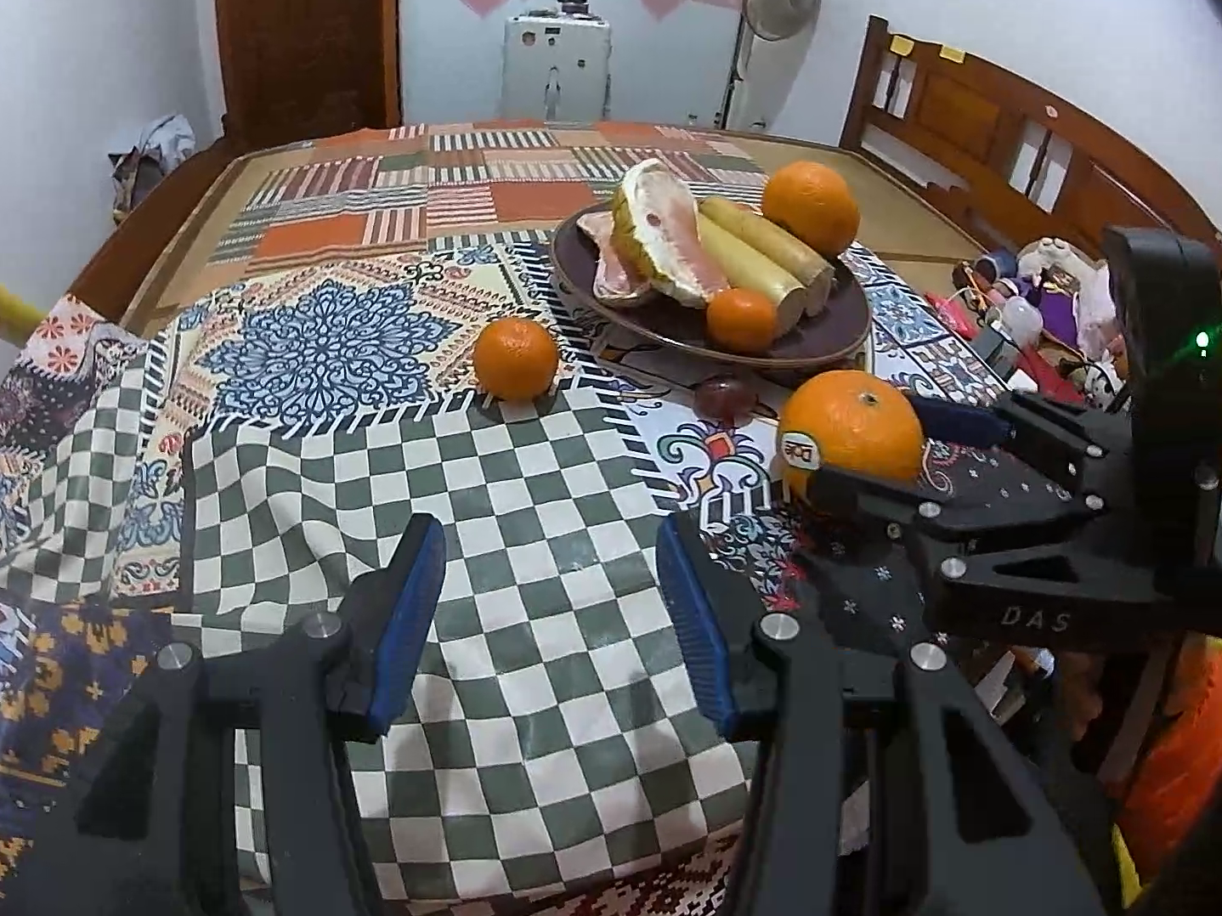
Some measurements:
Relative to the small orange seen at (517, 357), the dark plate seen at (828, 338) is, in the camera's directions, 165 mm right, 15 mm up and 42 mm forward.
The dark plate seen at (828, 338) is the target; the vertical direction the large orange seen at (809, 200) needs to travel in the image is down.
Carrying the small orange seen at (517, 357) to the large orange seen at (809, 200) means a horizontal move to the right in the frame.
